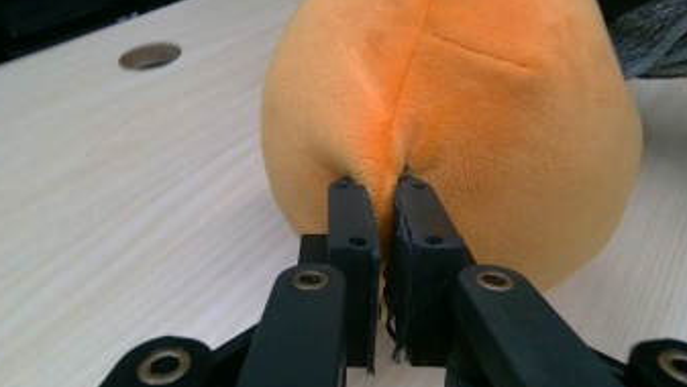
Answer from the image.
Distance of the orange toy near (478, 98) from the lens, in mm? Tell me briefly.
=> About 125 mm.
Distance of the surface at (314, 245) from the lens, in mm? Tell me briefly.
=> About 94 mm.
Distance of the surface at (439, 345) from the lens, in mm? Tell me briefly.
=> About 82 mm.
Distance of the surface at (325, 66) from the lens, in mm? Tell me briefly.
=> About 119 mm.
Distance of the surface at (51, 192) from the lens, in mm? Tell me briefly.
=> About 240 mm.
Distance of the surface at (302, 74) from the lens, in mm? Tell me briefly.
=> About 126 mm.
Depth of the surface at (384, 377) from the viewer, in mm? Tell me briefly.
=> Somewhere near 163 mm.
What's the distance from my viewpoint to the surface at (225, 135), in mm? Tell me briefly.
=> 274 mm from the camera.
